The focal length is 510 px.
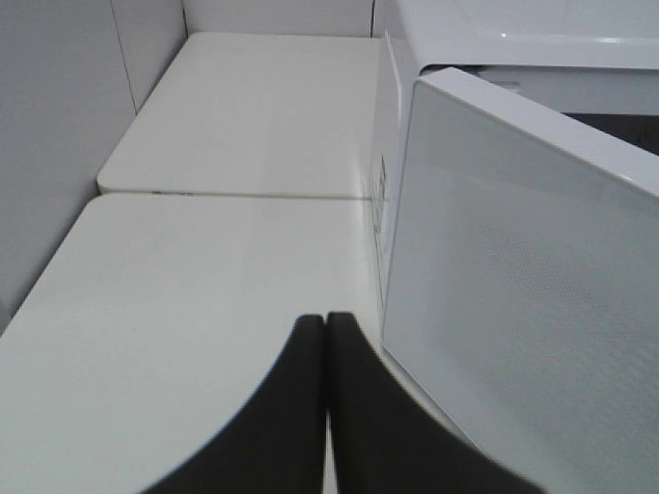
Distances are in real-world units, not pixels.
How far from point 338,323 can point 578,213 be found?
182mm

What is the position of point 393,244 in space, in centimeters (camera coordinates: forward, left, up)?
(39.4, -5.0, 0.2)

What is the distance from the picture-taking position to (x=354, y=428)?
75mm

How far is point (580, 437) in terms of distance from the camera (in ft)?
0.995

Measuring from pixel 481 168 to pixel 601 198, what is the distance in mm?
70

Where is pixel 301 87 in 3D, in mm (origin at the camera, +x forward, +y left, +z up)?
(891, 49, 280)

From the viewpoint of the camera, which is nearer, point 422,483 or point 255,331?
point 422,483

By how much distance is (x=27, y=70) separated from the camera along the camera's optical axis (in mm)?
508

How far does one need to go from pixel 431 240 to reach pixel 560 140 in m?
0.128

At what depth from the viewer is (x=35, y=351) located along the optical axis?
462 mm

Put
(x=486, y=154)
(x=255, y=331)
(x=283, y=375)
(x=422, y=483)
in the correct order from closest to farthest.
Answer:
(x=422, y=483) < (x=283, y=375) < (x=486, y=154) < (x=255, y=331)

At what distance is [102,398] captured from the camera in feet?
1.399

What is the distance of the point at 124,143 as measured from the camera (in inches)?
29.09

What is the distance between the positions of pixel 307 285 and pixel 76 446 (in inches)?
9.48

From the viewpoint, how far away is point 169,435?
40.3cm

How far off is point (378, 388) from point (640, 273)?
0.660ft

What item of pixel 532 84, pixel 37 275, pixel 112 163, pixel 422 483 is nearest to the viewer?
pixel 422 483

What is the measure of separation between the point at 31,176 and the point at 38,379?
0.208 metres

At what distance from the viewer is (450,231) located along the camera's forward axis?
0.335 meters

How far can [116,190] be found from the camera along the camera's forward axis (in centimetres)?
65.5

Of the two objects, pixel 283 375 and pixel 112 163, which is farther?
pixel 112 163

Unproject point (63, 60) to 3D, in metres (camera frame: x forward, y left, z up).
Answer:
(0.579, 0.302, 0.212)
